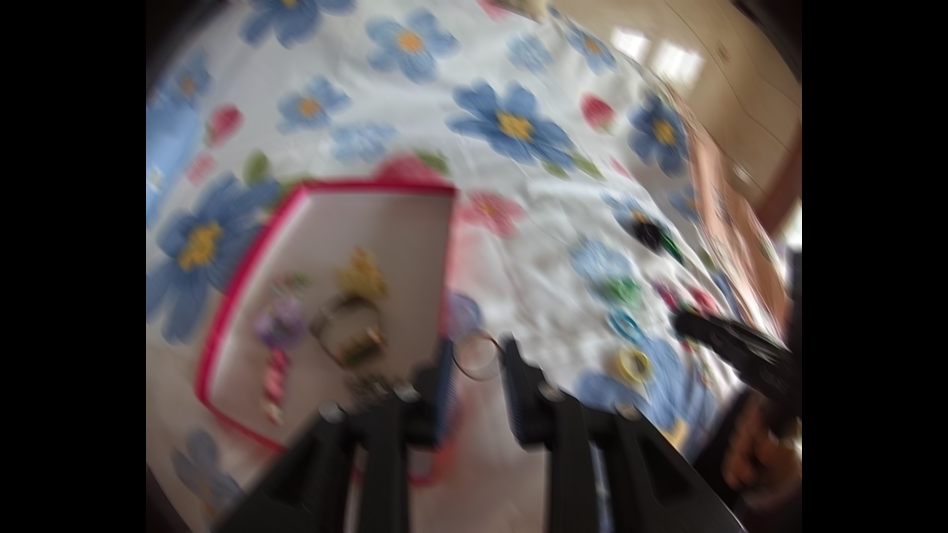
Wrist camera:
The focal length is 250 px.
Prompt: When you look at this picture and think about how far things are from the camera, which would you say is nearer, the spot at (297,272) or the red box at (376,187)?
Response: the spot at (297,272)

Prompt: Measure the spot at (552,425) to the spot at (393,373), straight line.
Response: 5.3 inches

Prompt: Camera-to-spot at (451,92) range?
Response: 16.4 inches

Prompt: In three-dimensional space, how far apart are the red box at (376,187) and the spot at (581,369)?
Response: 11.7 inches

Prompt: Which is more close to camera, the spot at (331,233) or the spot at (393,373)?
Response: the spot at (393,373)

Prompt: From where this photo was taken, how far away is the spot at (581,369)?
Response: 7.6 inches

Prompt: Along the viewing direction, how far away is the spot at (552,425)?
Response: 2.7 inches

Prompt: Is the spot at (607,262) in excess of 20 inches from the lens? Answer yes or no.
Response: no

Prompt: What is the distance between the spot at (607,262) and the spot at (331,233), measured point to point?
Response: 13.3 inches

